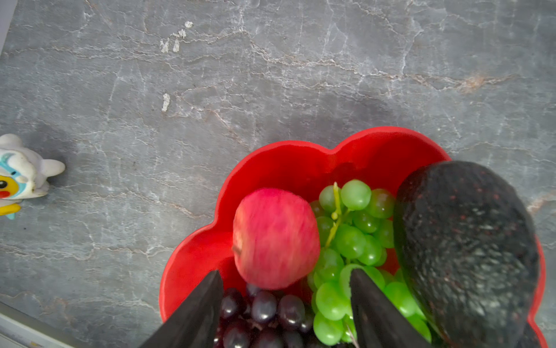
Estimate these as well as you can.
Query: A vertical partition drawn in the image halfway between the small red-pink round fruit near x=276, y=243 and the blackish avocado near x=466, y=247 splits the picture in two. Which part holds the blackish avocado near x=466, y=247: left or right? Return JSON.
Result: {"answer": "right"}
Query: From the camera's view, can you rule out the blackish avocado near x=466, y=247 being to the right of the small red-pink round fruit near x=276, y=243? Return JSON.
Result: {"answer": "no"}
